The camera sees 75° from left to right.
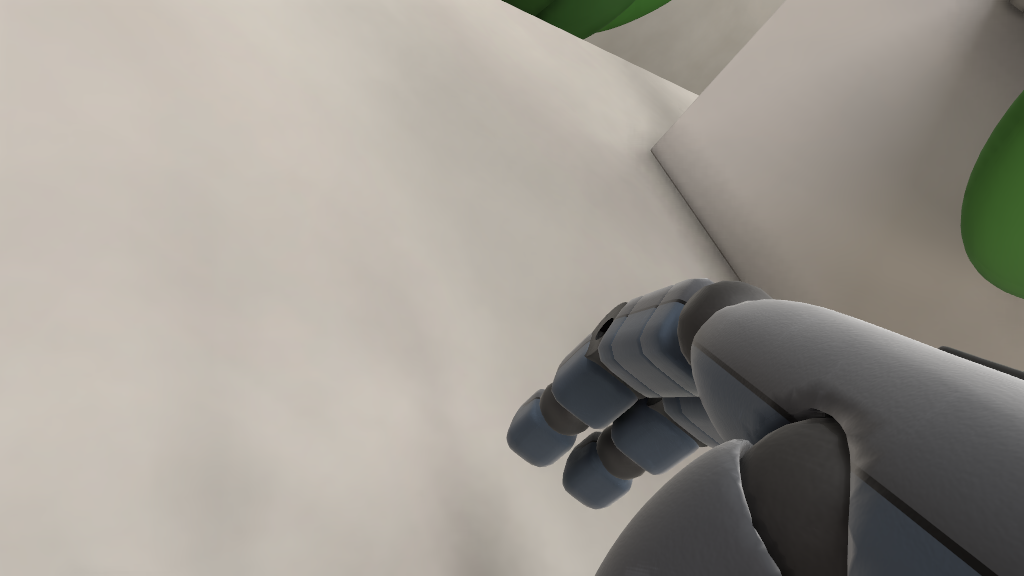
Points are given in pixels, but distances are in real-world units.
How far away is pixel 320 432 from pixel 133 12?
0.683ft

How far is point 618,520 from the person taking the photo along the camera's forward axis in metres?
0.255

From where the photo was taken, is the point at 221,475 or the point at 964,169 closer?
the point at 221,475

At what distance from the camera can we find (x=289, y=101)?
12.15 inches

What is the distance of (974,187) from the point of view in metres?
0.185

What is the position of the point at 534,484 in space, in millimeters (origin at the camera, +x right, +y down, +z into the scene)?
(8, 72, 243)

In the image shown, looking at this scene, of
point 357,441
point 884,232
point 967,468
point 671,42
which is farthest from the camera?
point 671,42

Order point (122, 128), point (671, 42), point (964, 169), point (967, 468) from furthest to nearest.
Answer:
1. point (671, 42)
2. point (964, 169)
3. point (122, 128)
4. point (967, 468)

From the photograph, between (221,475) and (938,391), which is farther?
(221,475)

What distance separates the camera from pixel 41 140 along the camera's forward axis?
0.216 m

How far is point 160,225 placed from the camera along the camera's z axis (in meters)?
0.222

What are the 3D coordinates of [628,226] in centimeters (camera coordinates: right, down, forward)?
(7.6, -4.0, 43.4)

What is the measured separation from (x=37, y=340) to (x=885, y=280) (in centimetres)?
42.3

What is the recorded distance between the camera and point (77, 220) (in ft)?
0.673

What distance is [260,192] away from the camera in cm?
25.9

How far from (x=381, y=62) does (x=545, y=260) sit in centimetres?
15.3

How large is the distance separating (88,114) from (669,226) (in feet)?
1.163

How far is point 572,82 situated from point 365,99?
0.831ft

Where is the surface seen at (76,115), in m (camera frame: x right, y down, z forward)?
(-0.151, -0.060, 0.231)

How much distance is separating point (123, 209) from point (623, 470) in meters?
0.178

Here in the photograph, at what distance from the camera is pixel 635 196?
47.4 cm

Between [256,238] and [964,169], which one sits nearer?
[256,238]

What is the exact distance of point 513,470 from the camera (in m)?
0.241
